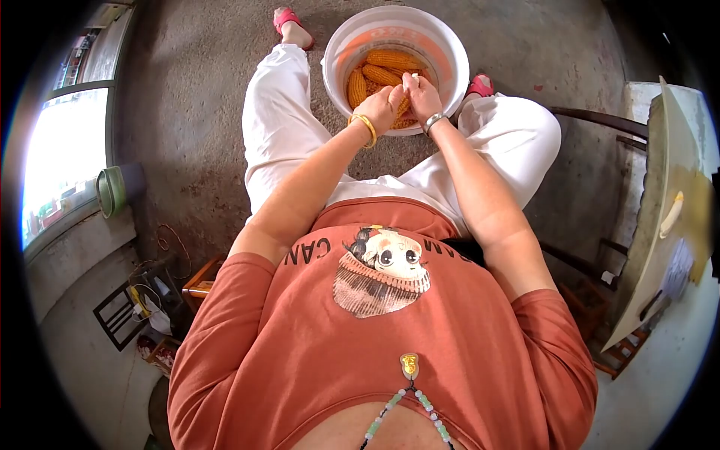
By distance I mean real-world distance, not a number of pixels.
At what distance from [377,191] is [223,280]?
0.251 meters

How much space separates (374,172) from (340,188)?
0.460m

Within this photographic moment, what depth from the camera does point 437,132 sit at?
34.9 centimetres

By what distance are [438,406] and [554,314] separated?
0.509 feet

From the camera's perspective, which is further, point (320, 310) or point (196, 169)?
point (196, 169)

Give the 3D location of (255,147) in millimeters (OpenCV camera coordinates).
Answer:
(-231, -155, 381)

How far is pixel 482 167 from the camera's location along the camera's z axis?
32.4cm

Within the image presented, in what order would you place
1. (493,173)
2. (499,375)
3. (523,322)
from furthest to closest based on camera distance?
(493,173) → (523,322) → (499,375)

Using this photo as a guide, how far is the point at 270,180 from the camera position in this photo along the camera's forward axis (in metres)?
0.390

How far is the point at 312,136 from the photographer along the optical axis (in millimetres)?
419

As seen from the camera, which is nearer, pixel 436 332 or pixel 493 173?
pixel 436 332

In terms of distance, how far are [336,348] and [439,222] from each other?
24.1 centimetres

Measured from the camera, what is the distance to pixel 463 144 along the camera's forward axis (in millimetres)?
338

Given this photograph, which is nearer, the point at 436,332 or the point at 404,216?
the point at 436,332

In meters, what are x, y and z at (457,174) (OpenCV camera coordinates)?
(0.130, -0.085, 0.342)

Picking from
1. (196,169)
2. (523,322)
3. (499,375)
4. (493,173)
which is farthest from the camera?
(196,169)

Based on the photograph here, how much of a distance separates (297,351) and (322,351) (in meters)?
0.019

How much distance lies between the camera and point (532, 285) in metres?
0.223

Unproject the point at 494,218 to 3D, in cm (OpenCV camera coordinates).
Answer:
(17.4, -1.4, 30.6)

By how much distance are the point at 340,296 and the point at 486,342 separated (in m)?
0.133

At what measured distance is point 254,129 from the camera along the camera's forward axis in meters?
0.372

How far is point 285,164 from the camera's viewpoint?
38.9 centimetres

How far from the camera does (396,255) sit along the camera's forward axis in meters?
0.234
